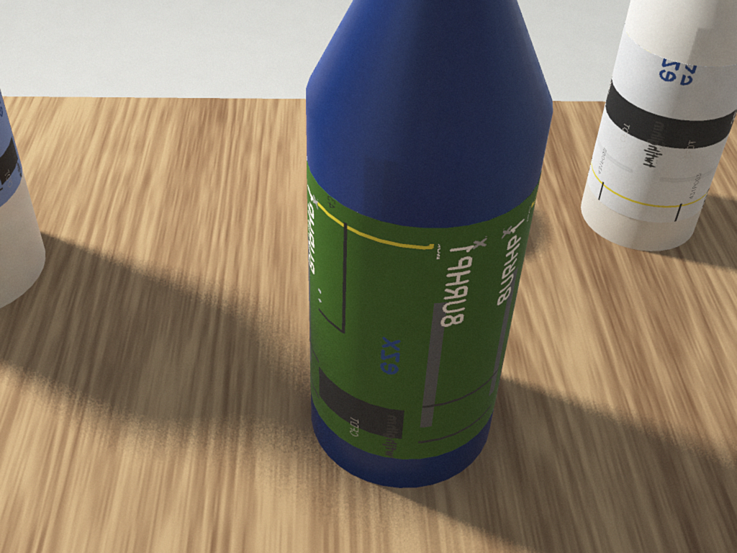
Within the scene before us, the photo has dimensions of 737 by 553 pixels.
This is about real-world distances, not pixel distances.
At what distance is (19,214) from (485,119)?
7.75 inches

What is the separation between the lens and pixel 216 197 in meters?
0.381

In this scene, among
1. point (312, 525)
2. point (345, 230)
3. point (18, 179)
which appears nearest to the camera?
point (345, 230)

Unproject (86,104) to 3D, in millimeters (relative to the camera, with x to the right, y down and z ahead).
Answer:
(-136, -83, 432)

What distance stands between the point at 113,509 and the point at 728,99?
0.820 ft

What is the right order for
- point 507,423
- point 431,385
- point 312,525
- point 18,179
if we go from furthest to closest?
point 18,179 → point 507,423 → point 312,525 → point 431,385

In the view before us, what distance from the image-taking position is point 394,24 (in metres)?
0.189

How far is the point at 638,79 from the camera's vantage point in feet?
1.059

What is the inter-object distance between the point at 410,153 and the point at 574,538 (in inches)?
5.39

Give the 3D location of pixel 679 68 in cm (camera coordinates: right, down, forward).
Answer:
(10.8, -7.2, 31.1)

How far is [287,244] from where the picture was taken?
360mm

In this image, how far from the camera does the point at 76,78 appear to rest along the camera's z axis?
1.904 metres

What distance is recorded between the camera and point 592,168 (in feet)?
1.200

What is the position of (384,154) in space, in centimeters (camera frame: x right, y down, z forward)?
(0.4, -2.7, 19.6)

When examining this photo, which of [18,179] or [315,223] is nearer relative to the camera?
[315,223]

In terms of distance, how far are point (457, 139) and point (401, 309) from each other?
1.98 inches

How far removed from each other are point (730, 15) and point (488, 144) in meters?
0.150

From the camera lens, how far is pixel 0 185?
12.02 inches

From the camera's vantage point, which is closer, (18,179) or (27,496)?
(27,496)

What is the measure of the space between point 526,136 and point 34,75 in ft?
6.248

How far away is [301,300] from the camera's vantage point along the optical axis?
33.7 centimetres

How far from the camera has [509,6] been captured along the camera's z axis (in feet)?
0.634
